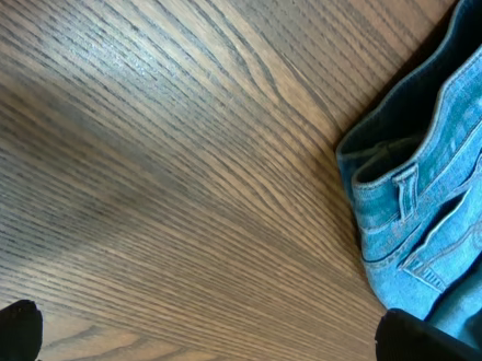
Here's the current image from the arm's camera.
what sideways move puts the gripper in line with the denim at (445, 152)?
right by 5.5in

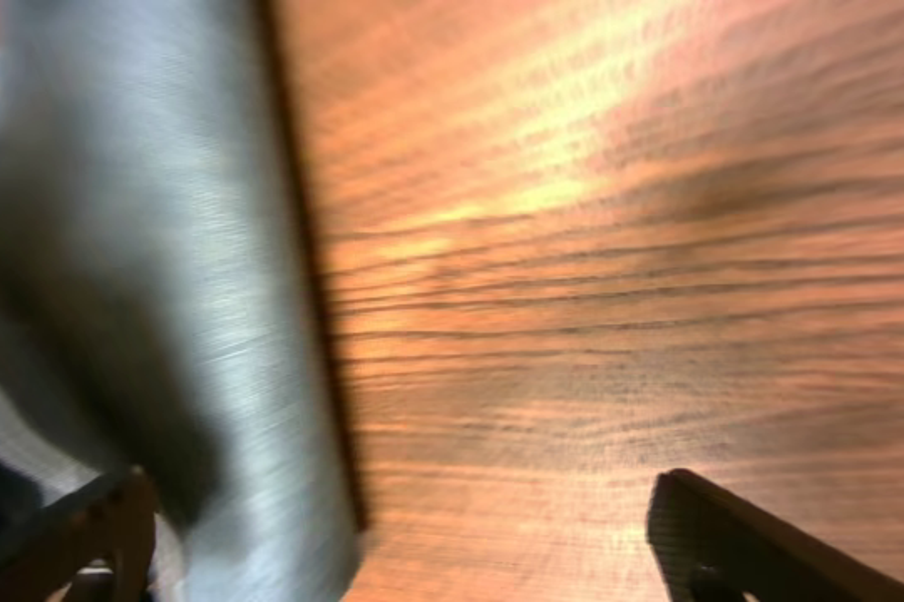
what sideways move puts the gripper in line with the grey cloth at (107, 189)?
left by 4.2in

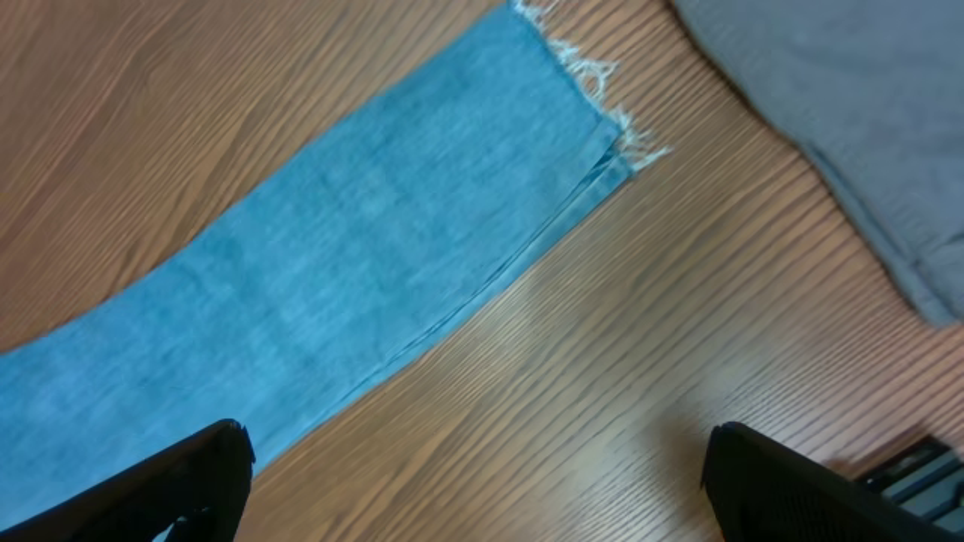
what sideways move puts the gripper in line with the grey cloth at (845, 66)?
right by 8.5in

